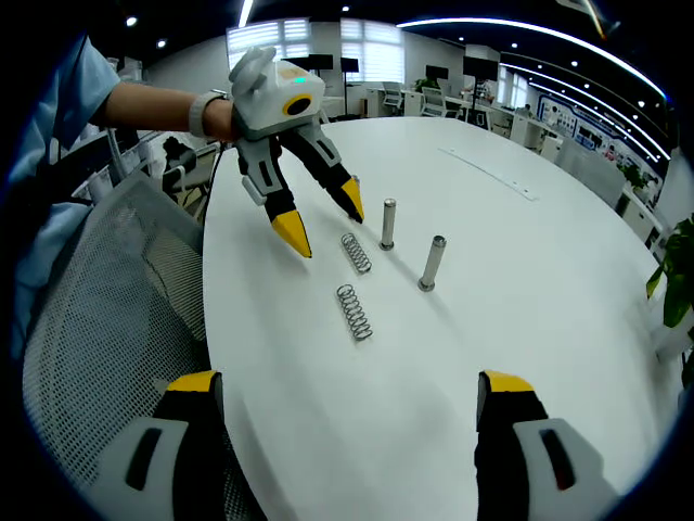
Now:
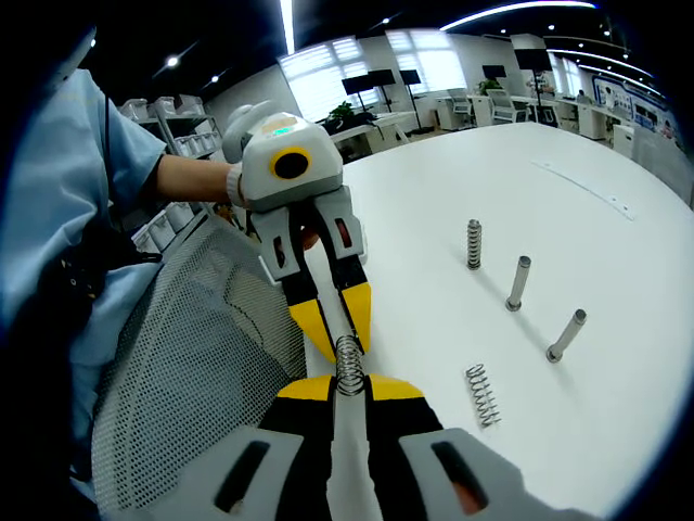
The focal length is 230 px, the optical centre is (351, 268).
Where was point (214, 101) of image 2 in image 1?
[153, 67]
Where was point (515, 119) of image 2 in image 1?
[443, 117]
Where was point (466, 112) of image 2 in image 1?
[396, 105]
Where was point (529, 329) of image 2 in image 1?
[401, 265]
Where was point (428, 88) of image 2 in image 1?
[364, 78]
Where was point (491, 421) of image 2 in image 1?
[364, 336]
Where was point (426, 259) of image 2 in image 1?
[313, 212]
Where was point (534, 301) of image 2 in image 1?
[408, 244]
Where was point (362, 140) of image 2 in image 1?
hidden
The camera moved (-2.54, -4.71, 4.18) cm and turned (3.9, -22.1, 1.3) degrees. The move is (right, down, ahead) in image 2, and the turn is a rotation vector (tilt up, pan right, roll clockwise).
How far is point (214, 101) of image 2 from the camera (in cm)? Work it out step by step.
Match in image 1: (153, 67)
Lens distortion: too large to triangulate
Depth by eye ≈ 297.8 cm
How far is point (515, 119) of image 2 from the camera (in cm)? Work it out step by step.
Match in image 1: (443, 117)
Lens distortion: too large to triangulate
Depth by eye ≈ 206.4 cm
